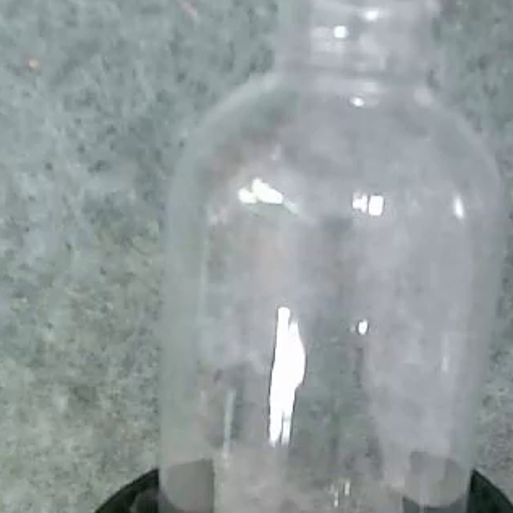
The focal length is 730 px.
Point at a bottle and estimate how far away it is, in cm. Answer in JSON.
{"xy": [339, 216], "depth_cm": 11.8}
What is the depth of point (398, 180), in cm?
11.7
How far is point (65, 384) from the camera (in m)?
0.135
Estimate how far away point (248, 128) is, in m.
0.116
